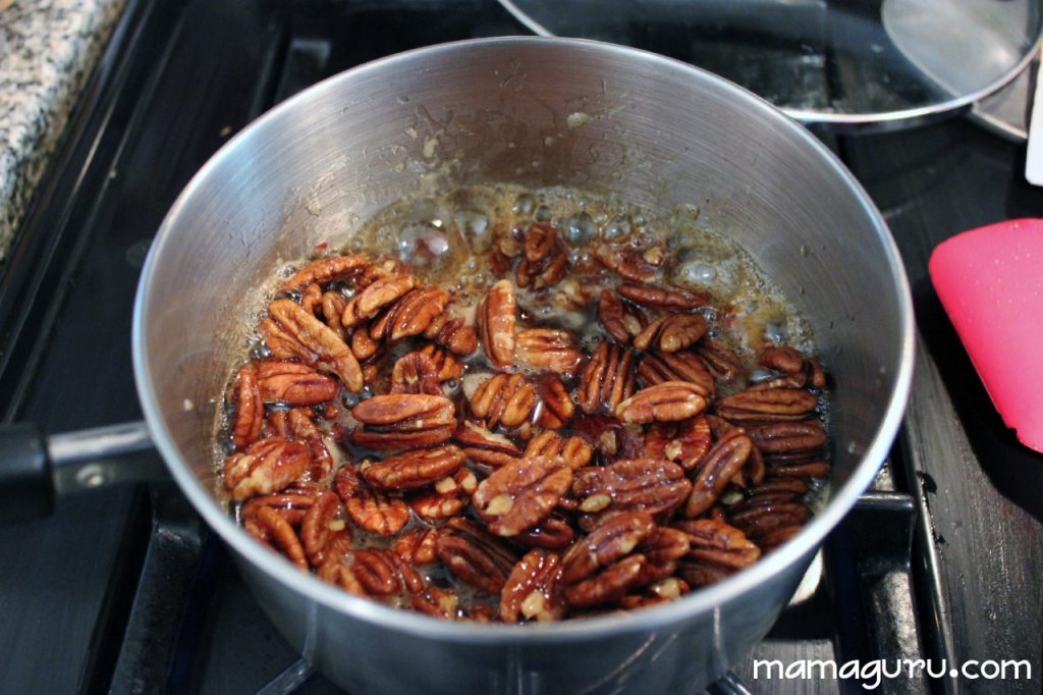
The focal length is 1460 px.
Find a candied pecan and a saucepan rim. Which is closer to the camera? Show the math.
Candied pecan: at (632, 486), depth ≈ 39.7 cm
Saucepan rim: at (565, 626), depth ≈ 31.4 cm
Depths: 31.4 < 39.7
Closer to the camera: saucepan rim
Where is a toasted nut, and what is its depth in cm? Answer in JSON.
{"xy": [662, 404], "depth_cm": 41.9}
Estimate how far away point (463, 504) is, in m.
0.405
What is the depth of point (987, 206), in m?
0.508
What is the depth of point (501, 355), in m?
0.443
